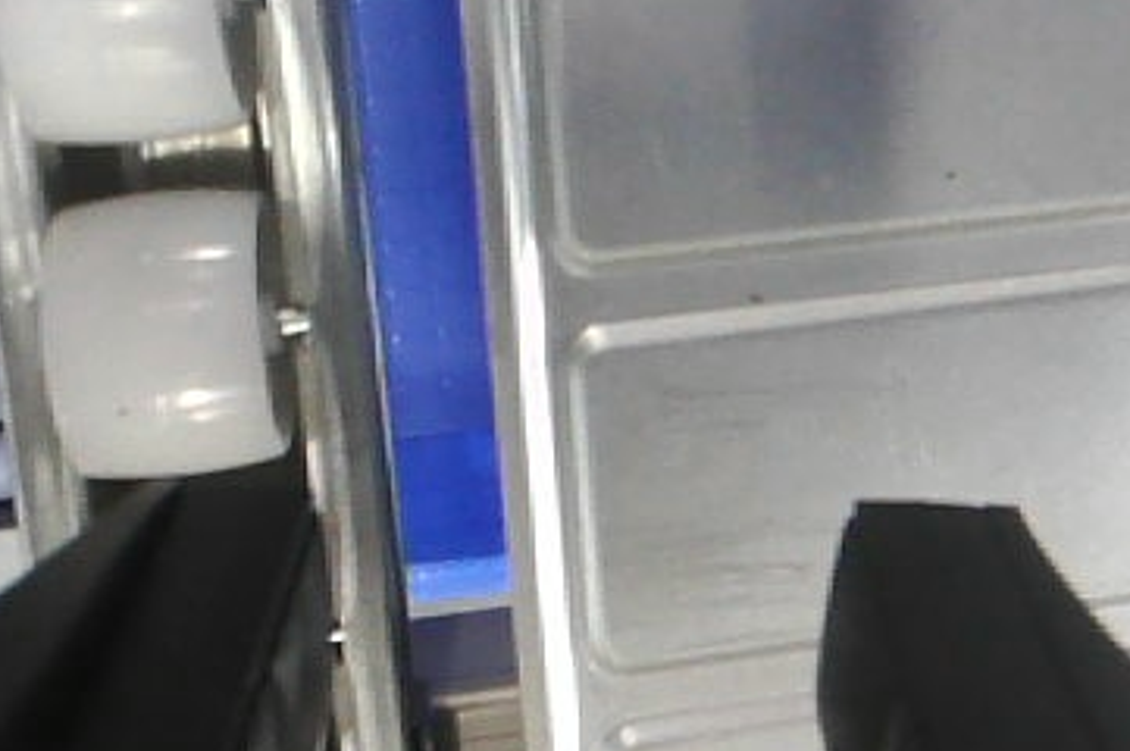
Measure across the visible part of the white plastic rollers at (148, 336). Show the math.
Physical size ≈ 2.4 cm
Edge pixels: (44, 350), (267, 321)
Apparent size = √((267 - 44)² + (350 - 321)²) = 225 px
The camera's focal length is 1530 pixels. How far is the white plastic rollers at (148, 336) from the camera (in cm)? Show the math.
Distance = focal length × physical size / apparent size = 1530 × 2.4 / 225 = 16.3 cm
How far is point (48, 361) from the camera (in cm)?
16.4
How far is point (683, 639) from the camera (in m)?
0.17
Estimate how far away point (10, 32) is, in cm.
15.8
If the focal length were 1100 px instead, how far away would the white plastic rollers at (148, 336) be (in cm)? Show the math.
Distance = focal length × physical size / apparent size = 1100 × 2.4 / 225 = 11.7 cm
